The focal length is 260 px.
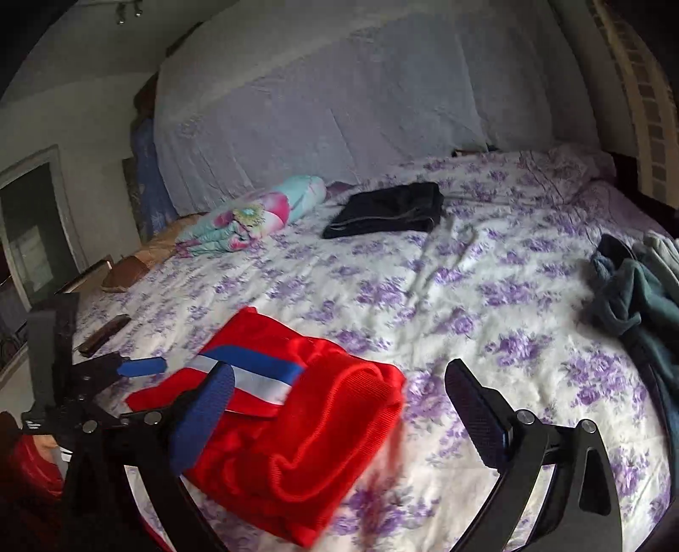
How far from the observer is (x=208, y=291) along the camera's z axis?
462 mm

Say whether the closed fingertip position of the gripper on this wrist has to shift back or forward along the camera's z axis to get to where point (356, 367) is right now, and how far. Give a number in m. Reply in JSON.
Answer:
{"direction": "forward", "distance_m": 0.033}

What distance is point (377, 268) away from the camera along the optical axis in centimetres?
38.9

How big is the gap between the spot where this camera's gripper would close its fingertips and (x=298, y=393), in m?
0.053

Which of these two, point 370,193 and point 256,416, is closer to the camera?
point 256,416

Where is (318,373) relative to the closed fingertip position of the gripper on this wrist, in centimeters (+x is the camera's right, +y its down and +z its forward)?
(-1.7, 1.9, 3.7)

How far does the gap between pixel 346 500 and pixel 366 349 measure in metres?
0.143

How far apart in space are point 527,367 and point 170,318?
0.512 m

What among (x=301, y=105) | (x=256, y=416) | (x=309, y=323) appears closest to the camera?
(x=256, y=416)

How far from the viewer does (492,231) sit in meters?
0.406

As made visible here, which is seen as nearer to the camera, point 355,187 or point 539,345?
point 539,345

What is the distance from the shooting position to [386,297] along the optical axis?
0.316 meters

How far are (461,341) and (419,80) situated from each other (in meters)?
0.777

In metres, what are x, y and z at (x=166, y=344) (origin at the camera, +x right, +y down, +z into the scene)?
(-0.275, 0.087, 0.339)

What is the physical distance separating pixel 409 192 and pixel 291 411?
569 millimetres

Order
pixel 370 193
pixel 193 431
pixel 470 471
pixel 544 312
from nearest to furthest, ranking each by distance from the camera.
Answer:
pixel 193 431
pixel 470 471
pixel 544 312
pixel 370 193

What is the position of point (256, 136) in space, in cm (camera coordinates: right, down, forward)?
(-34.6, -62.1, 88.7)

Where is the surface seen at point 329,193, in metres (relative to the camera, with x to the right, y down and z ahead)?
(-0.043, -0.361, 0.934)

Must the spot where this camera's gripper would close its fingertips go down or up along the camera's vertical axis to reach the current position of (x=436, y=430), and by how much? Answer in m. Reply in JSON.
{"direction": "down", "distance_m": 0.062}

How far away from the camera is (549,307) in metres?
0.211

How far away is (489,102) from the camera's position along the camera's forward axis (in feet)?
1.707

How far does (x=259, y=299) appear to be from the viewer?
39.8 centimetres

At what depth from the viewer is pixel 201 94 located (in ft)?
2.657

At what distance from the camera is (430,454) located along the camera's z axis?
13.9cm

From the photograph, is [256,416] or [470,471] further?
[256,416]

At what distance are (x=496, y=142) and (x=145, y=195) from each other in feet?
6.486

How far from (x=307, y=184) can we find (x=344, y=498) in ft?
2.894
